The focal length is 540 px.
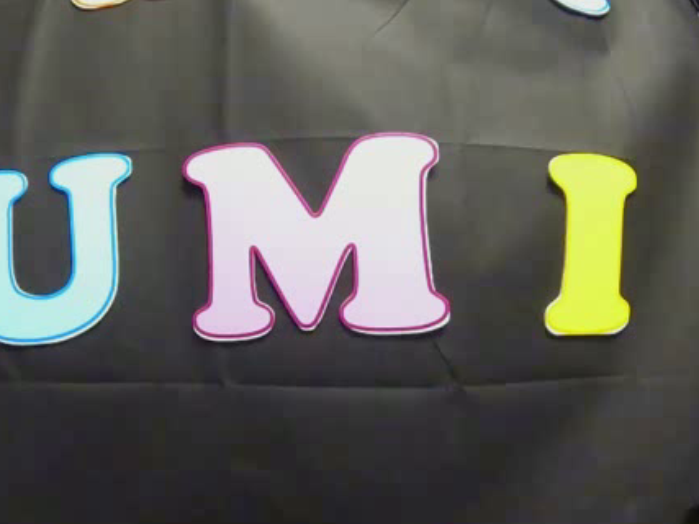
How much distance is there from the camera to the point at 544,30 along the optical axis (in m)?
0.786

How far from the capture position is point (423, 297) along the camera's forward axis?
2.453ft

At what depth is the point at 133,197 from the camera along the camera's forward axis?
0.735 metres

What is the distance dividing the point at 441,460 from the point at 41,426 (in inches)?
24.62

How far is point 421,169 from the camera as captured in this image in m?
0.758

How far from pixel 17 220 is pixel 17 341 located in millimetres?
220

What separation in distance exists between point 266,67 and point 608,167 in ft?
1.796

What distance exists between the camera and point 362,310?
742 millimetres

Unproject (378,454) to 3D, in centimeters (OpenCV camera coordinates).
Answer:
(4.8, 31.5, 72.7)

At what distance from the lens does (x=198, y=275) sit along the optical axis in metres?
0.733

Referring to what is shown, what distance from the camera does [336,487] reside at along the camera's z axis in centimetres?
72.1

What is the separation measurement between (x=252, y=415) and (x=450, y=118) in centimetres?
57.5

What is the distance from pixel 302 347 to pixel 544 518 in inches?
19.90

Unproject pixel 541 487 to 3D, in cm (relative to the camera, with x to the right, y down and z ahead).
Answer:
(31.3, 38.6, 73.4)

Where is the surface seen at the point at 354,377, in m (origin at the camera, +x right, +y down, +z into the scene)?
(0.009, 0.184, 0.735)

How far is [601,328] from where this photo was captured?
758mm

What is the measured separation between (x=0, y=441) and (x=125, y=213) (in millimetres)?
479

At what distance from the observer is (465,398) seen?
0.739m
